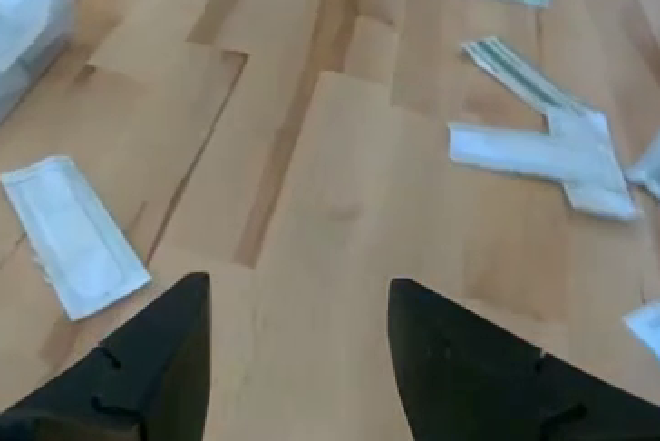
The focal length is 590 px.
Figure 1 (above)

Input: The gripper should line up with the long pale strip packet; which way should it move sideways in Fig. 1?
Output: left
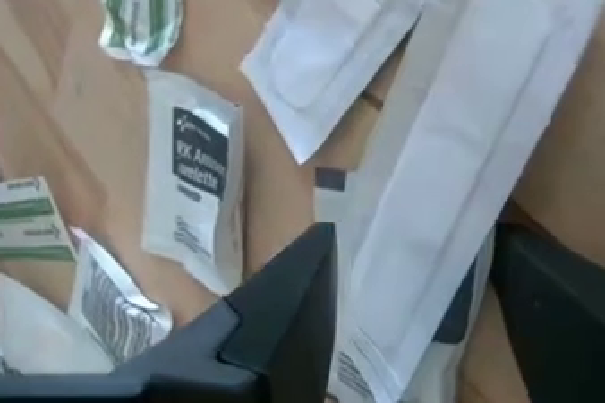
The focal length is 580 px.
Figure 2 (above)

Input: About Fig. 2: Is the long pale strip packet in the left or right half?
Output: right
